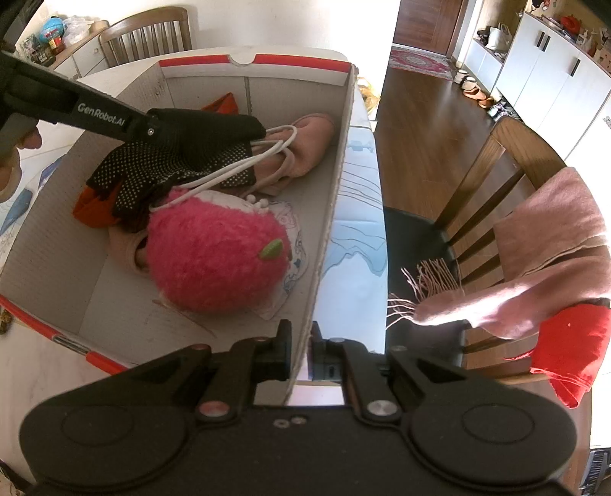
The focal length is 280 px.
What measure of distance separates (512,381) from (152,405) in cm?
50.6

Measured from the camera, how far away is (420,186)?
1.239 m

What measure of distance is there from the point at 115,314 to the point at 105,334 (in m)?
0.021

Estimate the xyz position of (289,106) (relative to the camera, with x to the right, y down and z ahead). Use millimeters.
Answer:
(-13, -160, 261)

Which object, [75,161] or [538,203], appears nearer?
[75,161]

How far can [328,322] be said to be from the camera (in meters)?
0.220

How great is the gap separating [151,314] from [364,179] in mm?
246

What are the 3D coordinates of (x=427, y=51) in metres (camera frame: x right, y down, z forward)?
(1.280, -2.153, 2.107)

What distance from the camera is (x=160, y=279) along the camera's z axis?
0.154 metres

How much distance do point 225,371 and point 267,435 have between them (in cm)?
2.9

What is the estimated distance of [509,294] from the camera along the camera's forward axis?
14.16 inches

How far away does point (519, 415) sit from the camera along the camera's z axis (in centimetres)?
4.2

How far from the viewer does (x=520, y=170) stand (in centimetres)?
38.8

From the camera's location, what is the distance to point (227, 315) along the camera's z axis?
210mm

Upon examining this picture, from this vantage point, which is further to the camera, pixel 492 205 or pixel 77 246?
pixel 492 205

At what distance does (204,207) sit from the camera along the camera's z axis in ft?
0.510

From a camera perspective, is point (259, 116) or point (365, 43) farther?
point (365, 43)

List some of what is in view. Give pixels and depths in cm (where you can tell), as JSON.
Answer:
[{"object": "red cloth", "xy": [568, 343]}, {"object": "pink scarf", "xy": [553, 237]}, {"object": "wooden chair", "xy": [472, 181], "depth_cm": 51.1}, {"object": "white cable", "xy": [267, 152]}, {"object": "fuzzy pink plush", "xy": [217, 260], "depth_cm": 14.4}, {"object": "black dotted glove", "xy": [180, 160], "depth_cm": 20.2}]
